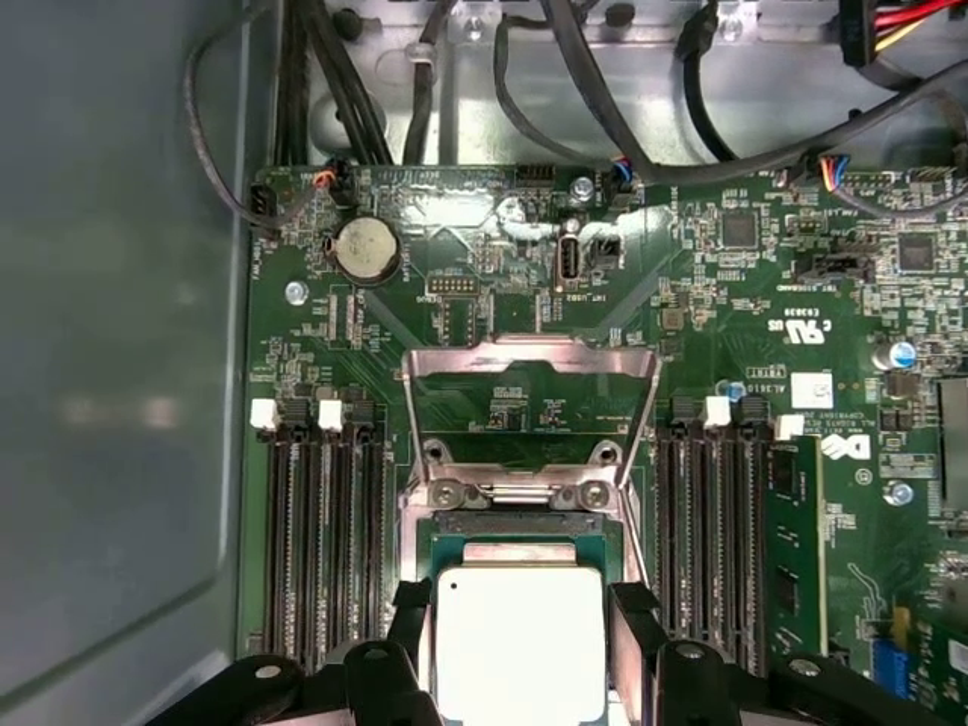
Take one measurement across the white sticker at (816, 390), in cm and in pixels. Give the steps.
Physical span: about 1.3 cm
Endpoints: (791, 390), (832, 390)
Span in pixels = 832 - 791 = 41 px
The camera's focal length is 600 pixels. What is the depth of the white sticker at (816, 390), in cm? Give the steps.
Distance from the camera = focal length * physical span / span in pixels = 600 * 1.3 / 41 = 19.0 cm
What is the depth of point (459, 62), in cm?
21.8
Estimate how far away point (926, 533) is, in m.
0.19
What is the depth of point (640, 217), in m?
0.20
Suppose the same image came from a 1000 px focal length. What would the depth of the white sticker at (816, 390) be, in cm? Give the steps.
Distance from the camera = focal length * physical span / span in pixels = 1000 * 1.3 / 41 = 31.7 cm
